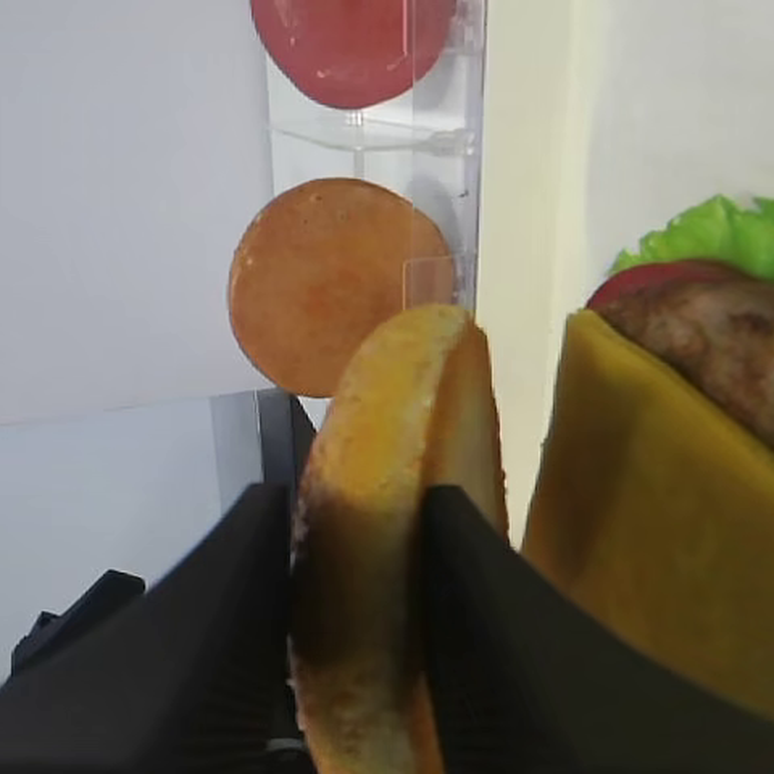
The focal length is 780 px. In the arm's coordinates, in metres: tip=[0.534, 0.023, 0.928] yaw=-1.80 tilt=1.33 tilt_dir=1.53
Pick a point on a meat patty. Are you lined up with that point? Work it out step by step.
Meat patty: at (765, 363)
Spot straight below the gripper: (716, 465)
Offset right in the image: about -0.002 m
Offset up in the image: about 0.019 m
Image right, in the arm's axes = (cos(yaw), sin(yaw)) = (cos(-1.80), sin(-1.80)) = (-0.227, -0.974)
Image up, in the arm's axes = (-sin(yaw), cos(yaw)) = (0.974, -0.227)
Move = offset right * image right + offset up * image up = -0.002 * (-0.227, -0.974) + 0.019 * (0.974, -0.227) = (0.019, -0.002) m
Goal = tip + move = (0.534, 0.023) + (0.019, -0.002) = (0.553, 0.021) m
Length of the move = sqrt(0.019^2 + (-0.002)^2) = 0.019 m
Lined up (within 0.02 m)? 0.019 < 0.02, so yes
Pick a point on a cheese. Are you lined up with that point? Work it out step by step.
Cheese: at (668, 516)
Spot straight below the gripper: (716, 465)
Offset right in the image: about -0.006 m
Offset up in the image: about -0.016 m
Image right, in the arm's axes = (cos(yaw), sin(yaw)) = (cos(-1.80), sin(-1.80)) = (-0.227, -0.974)
Image up, in the arm's axes = (-sin(yaw), cos(yaw)) = (0.974, -0.227)
Move = offset right * image right + offset up * image up = -0.006 * (-0.227, -0.974) + (-0.016) * (0.974, -0.227) = (-0.014, 0.009) m
Goal = tip + move = (0.534, 0.023) + (-0.014, 0.009) = (0.520, 0.032) m
Length of the move = sqrt((-0.014)^2 + 0.009^2) = 0.017 m
Lined up (within 0.02 m)? 0.017 < 0.02, so yes
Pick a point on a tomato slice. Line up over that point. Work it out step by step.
Tomato slice: at (652, 279)
Spot straight below the gripper: (716, 465)
Offset right in the image: about -0.041 m
Offset up in the image: about 0.015 m
Image right, in the arm's axes = (cos(yaw), sin(yaw)) = (cos(-1.80), sin(-1.80)) = (-0.227, -0.974)
Image up, in the arm's axes = (-sin(yaw), cos(yaw)) = (0.974, -0.227)
Move = offset right * image right + offset up * image up = -0.041 * (-0.227, -0.974) + 0.015 * (0.974, -0.227) = (0.024, 0.037) m
Goal = tip + move = (0.534, 0.023) + (0.024, 0.037) = (0.558, 0.060) m
Length of the move = sqrt(0.024^2 + 0.037^2) = 0.044 m
Already lined up (within 0.02 m)? 0.044 >= 0.02, so no
